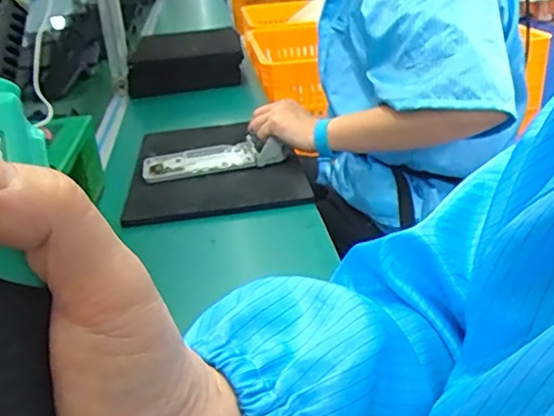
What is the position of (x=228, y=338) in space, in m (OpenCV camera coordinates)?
(-0.019, 0.050, 0.226)

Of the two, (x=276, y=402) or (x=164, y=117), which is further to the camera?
(x=164, y=117)

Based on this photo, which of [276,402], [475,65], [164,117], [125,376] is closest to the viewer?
[125,376]

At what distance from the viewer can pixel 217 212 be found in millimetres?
752

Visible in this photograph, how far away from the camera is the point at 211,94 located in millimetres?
1299

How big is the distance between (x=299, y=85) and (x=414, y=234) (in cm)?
103.3

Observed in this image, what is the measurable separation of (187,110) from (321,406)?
1.137 m

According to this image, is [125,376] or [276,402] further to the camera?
[276,402]

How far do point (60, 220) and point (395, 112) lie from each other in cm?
63.6

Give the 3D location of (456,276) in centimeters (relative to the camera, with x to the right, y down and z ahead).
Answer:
(9.0, 3.4, 29.4)

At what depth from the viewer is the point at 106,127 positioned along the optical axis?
1.279m

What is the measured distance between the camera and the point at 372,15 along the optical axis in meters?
0.764

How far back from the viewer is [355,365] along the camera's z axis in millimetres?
215

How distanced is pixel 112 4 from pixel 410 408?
1411mm

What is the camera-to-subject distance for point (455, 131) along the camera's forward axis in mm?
737

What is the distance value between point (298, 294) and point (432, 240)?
0.286 ft

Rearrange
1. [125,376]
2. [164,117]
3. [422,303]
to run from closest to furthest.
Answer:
[125,376], [422,303], [164,117]

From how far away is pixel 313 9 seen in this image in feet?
7.097

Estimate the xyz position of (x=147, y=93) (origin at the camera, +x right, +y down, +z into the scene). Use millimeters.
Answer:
(-293, -259, 1324)

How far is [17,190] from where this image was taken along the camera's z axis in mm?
144

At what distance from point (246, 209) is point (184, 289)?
128 millimetres

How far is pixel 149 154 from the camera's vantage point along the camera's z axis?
0.915 meters

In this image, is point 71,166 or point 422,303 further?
point 71,166
